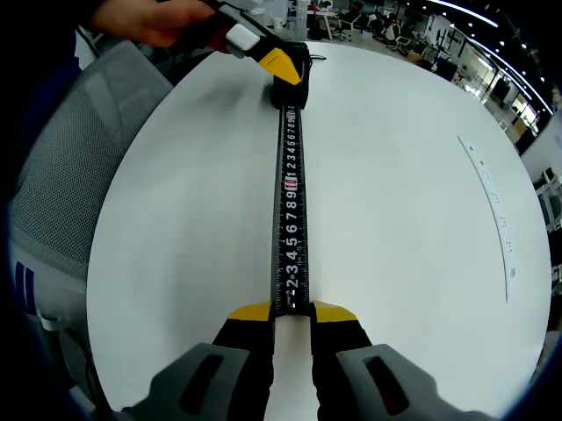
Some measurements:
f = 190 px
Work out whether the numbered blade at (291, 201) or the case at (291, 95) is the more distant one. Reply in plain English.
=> Seen from the camera, of the numbered blade at (291, 201) and the case at (291, 95) the further one is the case.
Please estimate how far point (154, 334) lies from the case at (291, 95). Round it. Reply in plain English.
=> The straight-line distance between point (154, 334) and the case at (291, 95) is 12 inches.
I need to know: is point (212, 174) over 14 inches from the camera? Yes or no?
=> No.
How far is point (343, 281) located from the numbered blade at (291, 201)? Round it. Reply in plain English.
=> The vector from point (343, 281) to the numbered blade at (291, 201) has a length of 3 inches.
